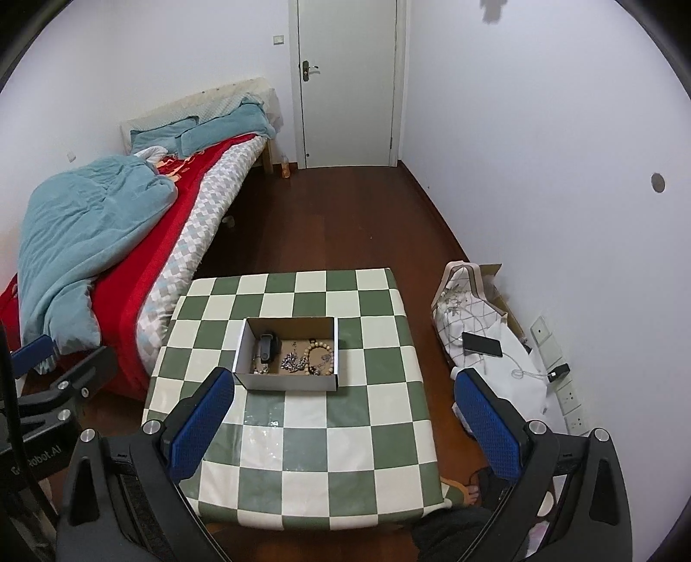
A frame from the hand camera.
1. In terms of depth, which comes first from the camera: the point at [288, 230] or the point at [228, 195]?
the point at [228, 195]
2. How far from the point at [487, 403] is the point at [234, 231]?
roughly 1767 mm
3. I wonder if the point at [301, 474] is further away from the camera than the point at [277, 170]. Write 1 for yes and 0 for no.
0
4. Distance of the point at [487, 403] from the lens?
roughly 81 mm
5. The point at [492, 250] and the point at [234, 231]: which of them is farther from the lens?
the point at [234, 231]
